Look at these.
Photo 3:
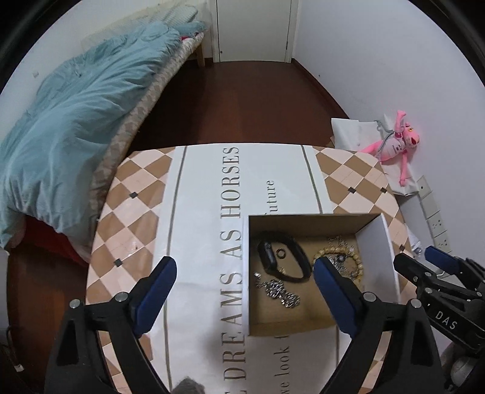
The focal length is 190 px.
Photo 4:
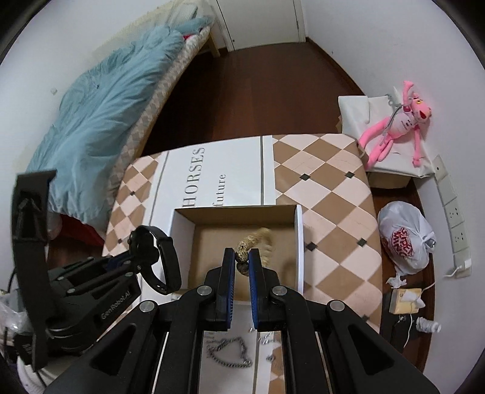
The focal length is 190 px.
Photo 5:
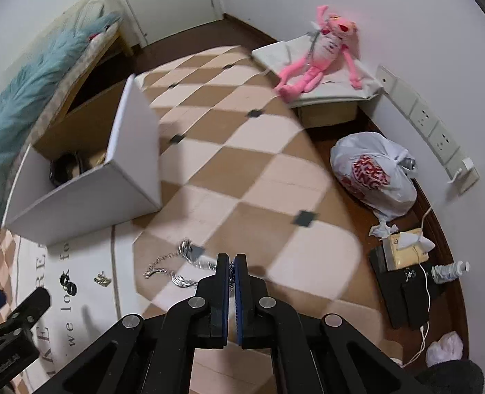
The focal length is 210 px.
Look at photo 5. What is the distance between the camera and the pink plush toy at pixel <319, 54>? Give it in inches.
22.5 in, roughly.
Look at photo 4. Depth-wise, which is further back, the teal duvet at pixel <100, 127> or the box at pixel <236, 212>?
It would be the teal duvet.
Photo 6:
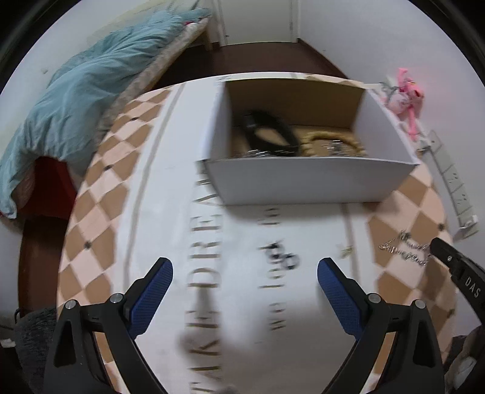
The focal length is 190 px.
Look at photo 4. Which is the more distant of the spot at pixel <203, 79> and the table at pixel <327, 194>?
The spot at pixel <203, 79> is deeper.
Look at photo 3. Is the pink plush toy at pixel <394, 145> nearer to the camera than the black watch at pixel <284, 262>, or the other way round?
The black watch is closer.
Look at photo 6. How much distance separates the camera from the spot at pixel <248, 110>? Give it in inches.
The spot at pixel <248, 110> sits about 8.1 in away.
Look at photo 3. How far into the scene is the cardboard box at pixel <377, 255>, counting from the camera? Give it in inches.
Its depth is about 7.5 in.
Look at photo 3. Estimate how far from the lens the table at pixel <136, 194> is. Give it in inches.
Somewhere near 11.2 in.
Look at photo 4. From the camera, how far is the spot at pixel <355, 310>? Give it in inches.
About 8.0 in from the camera.
